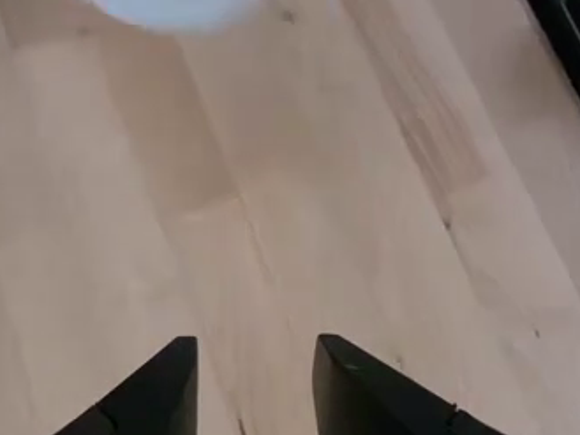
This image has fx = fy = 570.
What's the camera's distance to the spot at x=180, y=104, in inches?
I'd estimate 12.7 in.
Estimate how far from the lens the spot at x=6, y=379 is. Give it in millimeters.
Depth: 280 mm.
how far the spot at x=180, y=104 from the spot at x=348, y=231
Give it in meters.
0.117 m
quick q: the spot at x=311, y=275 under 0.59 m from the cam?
yes
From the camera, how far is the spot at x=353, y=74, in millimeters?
331 mm or so.
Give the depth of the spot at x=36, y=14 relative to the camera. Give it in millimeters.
It's about 334 mm away.
